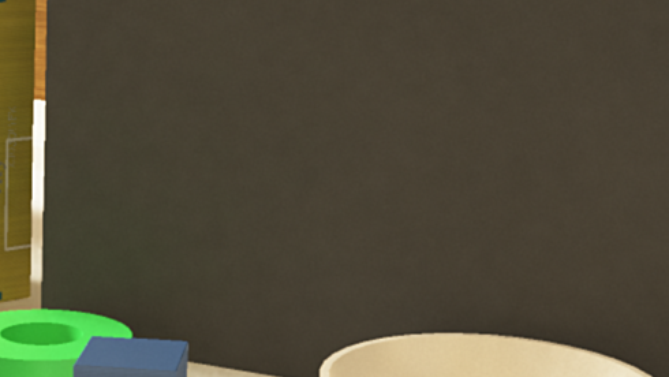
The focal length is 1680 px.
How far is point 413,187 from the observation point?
639 millimetres

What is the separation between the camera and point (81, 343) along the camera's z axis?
638mm

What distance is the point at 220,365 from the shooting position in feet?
2.235

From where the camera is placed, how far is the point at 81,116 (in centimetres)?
68.6

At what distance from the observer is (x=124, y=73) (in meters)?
0.675

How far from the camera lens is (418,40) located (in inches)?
24.77

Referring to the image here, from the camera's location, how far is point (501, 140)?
624mm

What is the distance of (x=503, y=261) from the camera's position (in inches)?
24.85

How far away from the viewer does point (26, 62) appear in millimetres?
746
